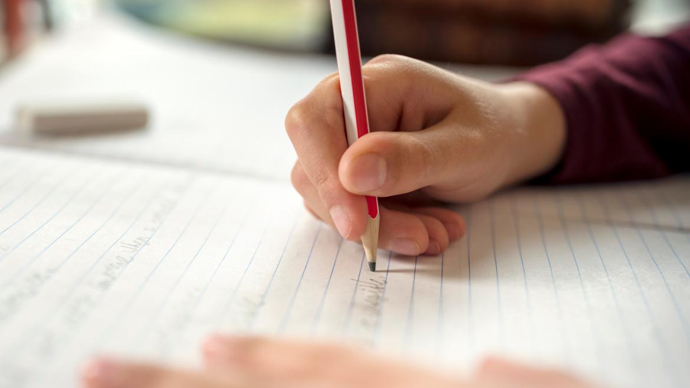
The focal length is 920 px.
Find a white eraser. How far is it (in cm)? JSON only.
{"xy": [81, 116], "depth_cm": 34.8}
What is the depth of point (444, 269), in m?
0.253
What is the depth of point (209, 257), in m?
0.250
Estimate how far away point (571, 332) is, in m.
0.222
